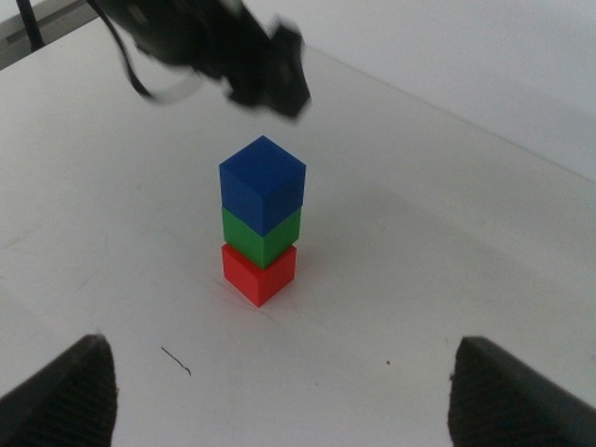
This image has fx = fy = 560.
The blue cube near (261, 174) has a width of 7.0 centimetres.
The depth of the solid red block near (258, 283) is 50.6 centimetres.
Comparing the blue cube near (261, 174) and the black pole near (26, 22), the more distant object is the black pole.
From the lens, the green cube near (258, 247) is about 47.8 centimetres away.
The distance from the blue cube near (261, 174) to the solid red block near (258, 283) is 11.5 centimetres.
